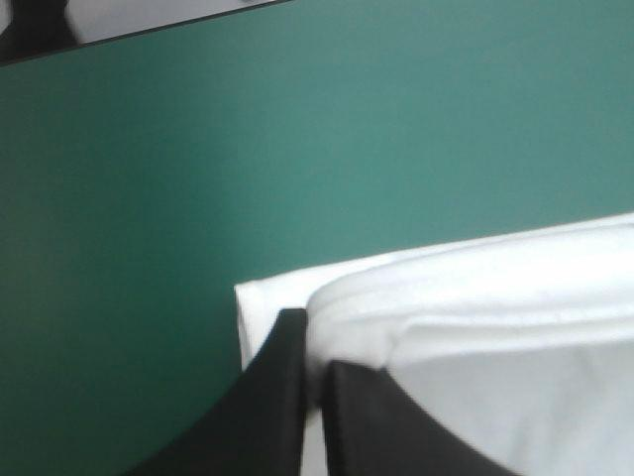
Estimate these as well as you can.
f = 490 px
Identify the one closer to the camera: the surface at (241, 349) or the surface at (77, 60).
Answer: The surface at (241, 349).
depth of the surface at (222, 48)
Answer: 24.2 centimetres.
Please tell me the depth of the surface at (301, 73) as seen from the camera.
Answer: 23.6 centimetres.
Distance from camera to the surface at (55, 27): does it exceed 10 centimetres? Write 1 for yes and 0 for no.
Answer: 1
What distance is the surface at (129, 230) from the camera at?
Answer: 20.9 centimetres.
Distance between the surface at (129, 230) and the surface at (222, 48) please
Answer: 10.0 centimetres.
